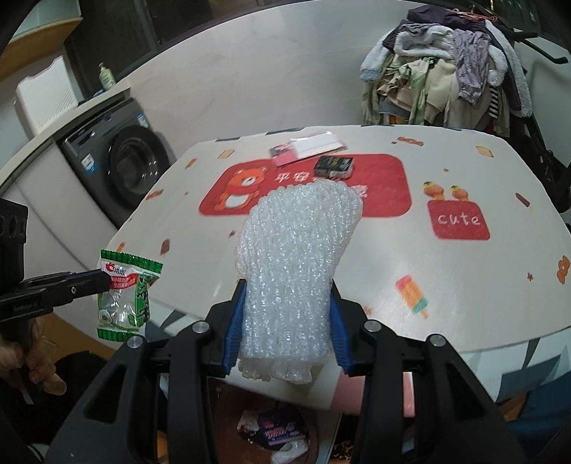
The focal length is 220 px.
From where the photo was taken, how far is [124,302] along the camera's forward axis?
0.520 feet

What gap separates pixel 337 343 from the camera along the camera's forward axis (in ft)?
0.253

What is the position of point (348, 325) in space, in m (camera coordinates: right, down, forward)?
(0.025, 0.037, 0.080)

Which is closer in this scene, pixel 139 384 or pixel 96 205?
pixel 139 384

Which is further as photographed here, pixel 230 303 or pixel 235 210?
pixel 235 210

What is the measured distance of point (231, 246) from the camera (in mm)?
323

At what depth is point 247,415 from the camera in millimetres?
400

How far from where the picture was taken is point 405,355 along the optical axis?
0.204 ft

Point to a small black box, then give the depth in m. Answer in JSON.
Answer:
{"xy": [333, 165], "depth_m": 0.367}

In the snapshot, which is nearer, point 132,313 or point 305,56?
point 132,313

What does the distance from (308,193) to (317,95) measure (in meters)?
1.145

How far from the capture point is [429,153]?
1.175 ft

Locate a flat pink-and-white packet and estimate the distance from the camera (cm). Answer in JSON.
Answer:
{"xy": [308, 147], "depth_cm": 46.4}

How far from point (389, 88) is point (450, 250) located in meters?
0.764

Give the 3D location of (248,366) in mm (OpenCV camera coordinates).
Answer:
(-18, 65, 93)

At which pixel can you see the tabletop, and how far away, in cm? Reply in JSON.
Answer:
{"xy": [467, 284], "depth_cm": 18.4}

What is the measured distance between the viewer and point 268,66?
2.995 ft

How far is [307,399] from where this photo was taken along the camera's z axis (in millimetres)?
170

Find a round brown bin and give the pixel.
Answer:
(228, 442)

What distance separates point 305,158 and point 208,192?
0.704ft

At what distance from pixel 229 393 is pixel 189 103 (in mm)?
1342
